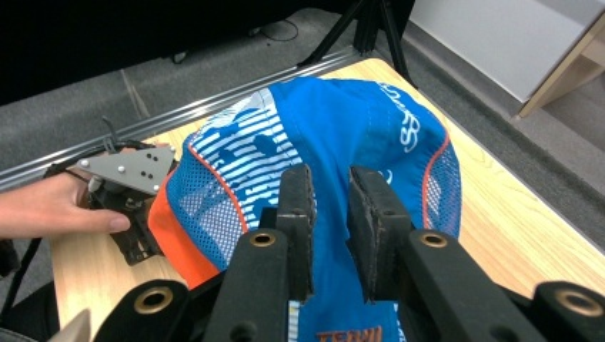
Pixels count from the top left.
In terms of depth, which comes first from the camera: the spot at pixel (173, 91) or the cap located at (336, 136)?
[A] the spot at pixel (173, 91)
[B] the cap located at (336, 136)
B
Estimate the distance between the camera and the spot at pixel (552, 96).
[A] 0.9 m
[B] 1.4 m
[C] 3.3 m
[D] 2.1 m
B
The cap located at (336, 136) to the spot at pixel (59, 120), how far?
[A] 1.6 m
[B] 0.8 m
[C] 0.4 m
A
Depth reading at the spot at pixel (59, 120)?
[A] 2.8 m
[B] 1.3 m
B
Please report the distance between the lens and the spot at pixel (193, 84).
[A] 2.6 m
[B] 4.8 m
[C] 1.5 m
C
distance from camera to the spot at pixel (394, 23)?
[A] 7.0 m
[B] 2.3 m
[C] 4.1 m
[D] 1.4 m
D
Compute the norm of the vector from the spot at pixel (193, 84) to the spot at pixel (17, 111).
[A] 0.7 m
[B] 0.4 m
A
